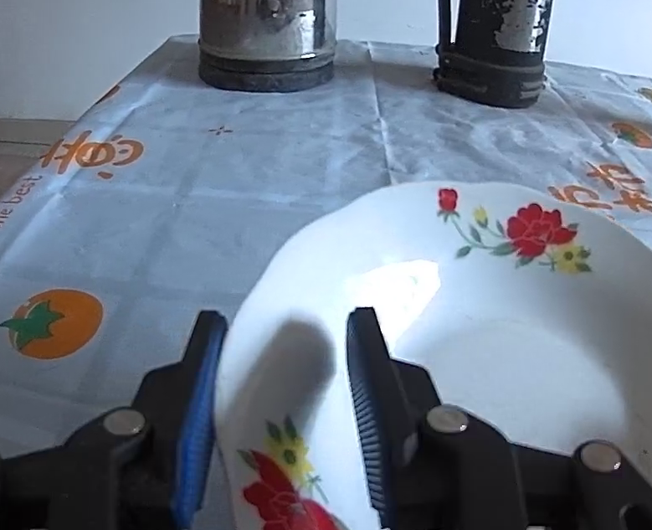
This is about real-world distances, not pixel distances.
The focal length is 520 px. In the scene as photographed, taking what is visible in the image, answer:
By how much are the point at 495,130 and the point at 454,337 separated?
365 mm

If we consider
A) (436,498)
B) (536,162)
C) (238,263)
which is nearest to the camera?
(436,498)

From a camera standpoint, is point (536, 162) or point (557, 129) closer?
point (536, 162)

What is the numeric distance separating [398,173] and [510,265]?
22.9 centimetres

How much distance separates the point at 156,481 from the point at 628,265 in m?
0.170

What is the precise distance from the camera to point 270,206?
346mm

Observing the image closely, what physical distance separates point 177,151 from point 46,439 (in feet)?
0.880

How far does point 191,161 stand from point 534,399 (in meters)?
0.319

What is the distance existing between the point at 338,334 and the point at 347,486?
0.043m

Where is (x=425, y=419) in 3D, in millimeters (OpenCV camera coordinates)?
(17, 27, 84)

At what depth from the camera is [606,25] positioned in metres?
1.601

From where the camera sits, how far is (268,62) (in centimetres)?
50.2

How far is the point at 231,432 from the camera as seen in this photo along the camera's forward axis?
101mm

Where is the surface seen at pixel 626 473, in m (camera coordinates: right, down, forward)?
(0.048, 0.035, 0.067)

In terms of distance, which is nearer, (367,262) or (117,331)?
(367,262)

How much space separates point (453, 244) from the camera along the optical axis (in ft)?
0.563

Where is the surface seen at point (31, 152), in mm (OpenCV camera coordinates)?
(-1328, -475, 1995)

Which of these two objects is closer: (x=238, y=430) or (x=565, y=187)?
(x=238, y=430)

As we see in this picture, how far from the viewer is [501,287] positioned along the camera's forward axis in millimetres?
172

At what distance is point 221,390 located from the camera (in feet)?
0.343

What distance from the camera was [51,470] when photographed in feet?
0.230

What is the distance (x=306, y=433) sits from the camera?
4.73 inches

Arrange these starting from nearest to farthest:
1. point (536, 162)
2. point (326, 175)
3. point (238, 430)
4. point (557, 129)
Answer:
point (238, 430) < point (326, 175) < point (536, 162) < point (557, 129)
